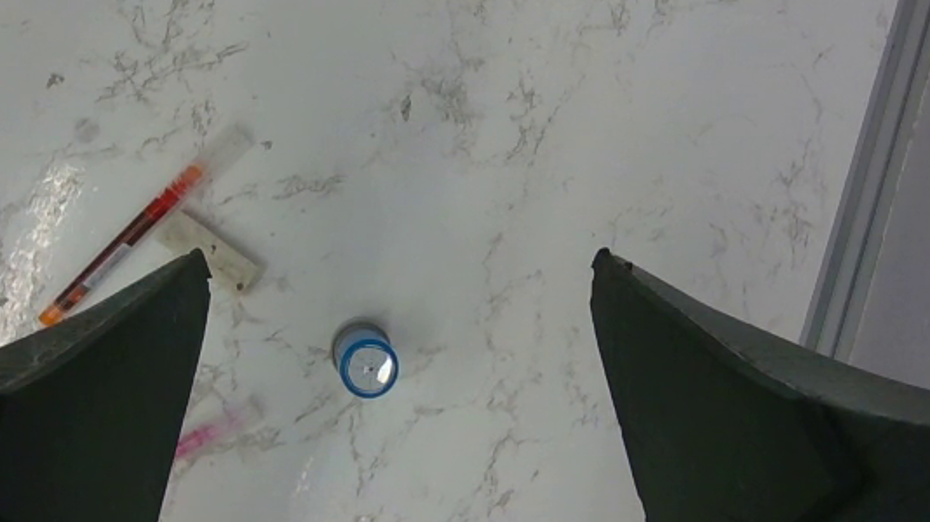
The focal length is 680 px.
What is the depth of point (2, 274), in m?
0.35
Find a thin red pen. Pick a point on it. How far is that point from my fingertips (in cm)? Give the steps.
Where the fingertips would meet: pixel (397, 274), depth: about 14.9 cm
Thin red pen: pixel (232, 143), depth: about 37.7 cm
Ahead = object depth - fingertip depth = 37.7 - 14.9 = 22.8 cm
Right of the fingertips: about -9.4 cm
Down from the fingertips: about -4.0 cm
Distance = sqrt(ahead^2 + right^2 + down^2) = sqrt(22.8^2 + (-9.4)^2 + (-4.0)^2) = 25.0 cm
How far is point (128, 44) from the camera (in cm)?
37.3
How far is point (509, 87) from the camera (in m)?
0.40
